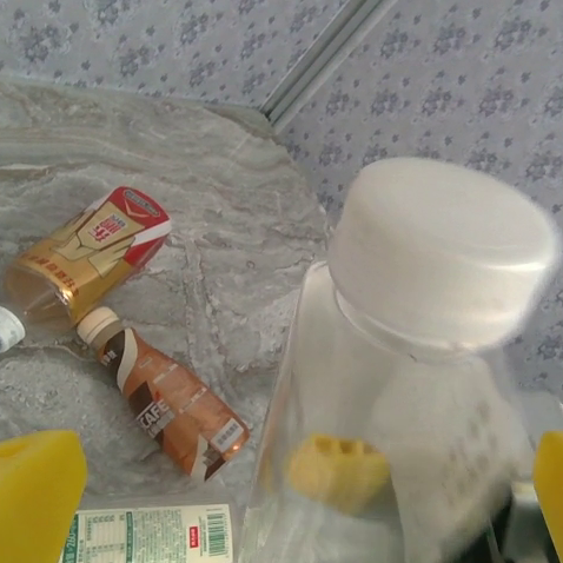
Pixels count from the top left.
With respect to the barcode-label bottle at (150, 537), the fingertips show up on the right side of the frame.
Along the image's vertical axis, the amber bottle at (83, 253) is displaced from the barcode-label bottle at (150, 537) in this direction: up.
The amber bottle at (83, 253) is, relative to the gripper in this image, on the left.
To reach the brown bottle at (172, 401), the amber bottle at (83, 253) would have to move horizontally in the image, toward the right.
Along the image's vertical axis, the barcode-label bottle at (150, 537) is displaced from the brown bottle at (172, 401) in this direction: down.
